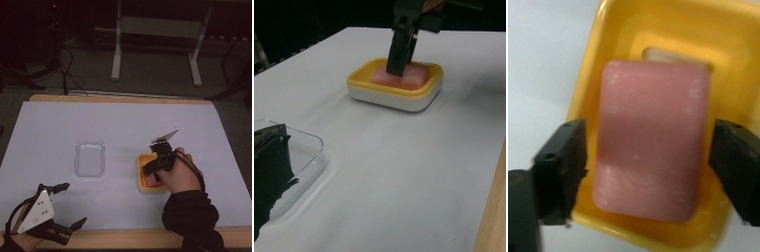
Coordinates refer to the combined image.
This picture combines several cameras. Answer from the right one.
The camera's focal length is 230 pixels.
the pink soap bar at pixel (651, 142) width estimate:
0.041 m
the pink soap bar at pixel (651, 142) span:
0.063 m
sensor-to-pink soap bar at pixel (651, 142) distance:
0.090 m
